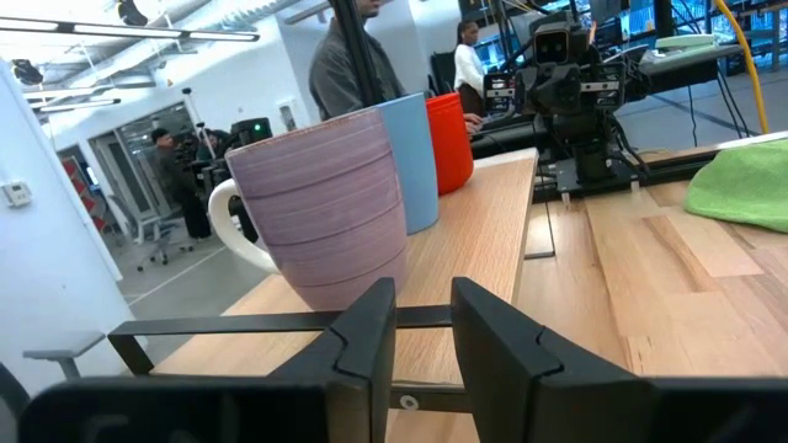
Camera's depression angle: 17 deg
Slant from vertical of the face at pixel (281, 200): 4 deg
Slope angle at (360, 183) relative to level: 85 deg
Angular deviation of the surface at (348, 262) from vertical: 8 deg
